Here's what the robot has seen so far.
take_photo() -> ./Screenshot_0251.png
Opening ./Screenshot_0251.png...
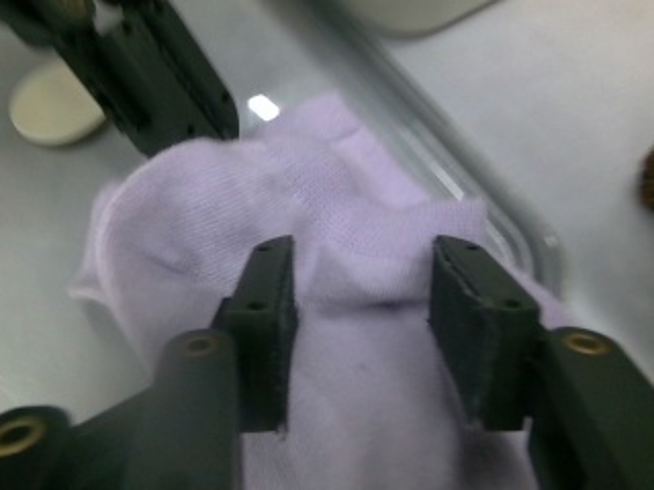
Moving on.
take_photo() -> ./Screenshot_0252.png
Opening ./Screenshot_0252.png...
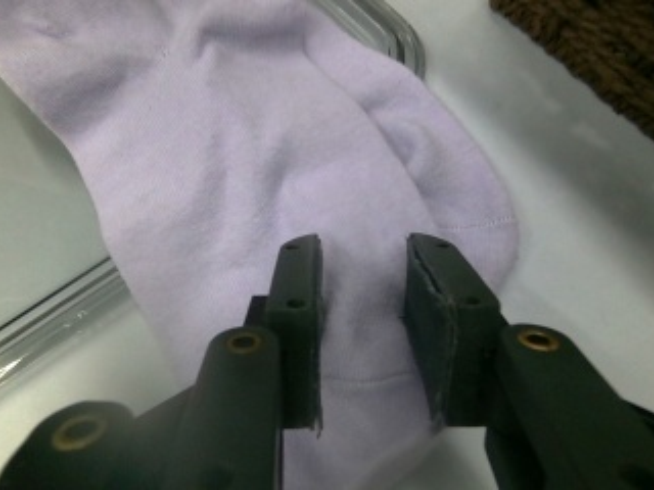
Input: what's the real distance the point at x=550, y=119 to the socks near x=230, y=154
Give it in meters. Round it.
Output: 0.10 m
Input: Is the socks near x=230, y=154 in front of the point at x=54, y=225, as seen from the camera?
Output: Yes
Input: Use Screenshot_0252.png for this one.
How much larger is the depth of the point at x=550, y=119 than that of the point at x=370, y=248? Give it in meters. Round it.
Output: 0.04 m
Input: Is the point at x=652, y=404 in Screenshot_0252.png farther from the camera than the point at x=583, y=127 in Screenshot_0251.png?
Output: No
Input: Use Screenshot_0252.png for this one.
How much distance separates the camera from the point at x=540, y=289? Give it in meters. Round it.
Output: 0.12 m
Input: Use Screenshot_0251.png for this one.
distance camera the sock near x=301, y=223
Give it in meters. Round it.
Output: 0.10 m
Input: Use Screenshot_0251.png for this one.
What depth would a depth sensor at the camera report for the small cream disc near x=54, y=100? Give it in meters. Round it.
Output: 0.15 m
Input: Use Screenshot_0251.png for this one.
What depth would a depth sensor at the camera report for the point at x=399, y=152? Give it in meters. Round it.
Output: 0.14 m
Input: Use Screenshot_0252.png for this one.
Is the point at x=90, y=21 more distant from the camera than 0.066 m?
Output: Yes
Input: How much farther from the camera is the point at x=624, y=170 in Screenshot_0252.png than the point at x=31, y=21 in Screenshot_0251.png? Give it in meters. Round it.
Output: 0.04 m
